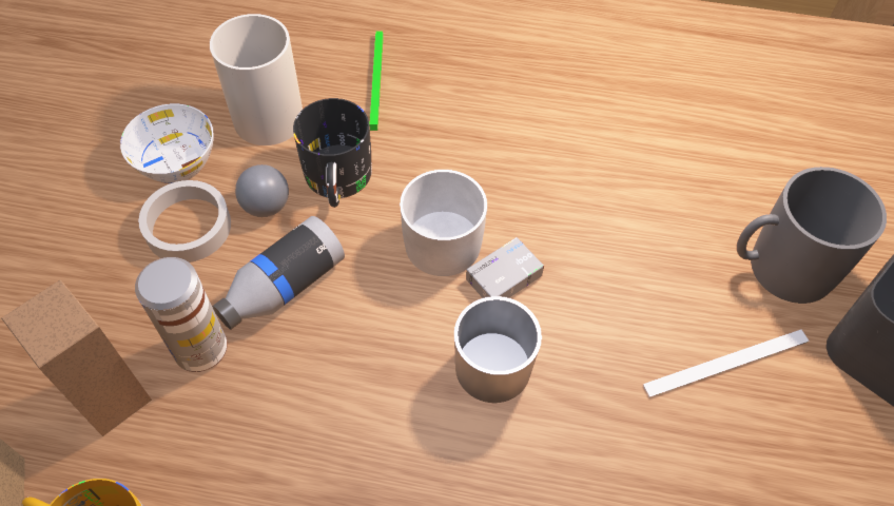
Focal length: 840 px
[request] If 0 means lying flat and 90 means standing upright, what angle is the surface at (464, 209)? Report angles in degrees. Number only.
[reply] 86
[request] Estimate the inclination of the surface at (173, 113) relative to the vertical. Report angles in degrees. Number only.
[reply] 17
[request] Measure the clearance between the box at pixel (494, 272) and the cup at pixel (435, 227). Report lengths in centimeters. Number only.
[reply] 0.8
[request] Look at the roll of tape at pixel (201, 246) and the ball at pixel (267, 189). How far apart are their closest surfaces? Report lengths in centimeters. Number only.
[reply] 1.3
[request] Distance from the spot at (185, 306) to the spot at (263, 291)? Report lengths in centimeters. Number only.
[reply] 10.5
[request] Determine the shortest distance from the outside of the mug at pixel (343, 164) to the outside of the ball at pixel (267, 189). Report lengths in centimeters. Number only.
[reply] 2.3
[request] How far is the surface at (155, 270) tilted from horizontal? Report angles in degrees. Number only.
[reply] 1
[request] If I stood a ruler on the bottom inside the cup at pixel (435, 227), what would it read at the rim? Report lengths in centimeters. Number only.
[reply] 6.8
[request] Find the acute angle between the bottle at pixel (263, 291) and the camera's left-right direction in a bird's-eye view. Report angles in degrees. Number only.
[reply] 45
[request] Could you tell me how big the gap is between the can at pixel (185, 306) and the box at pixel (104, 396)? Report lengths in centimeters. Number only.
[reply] 3.8
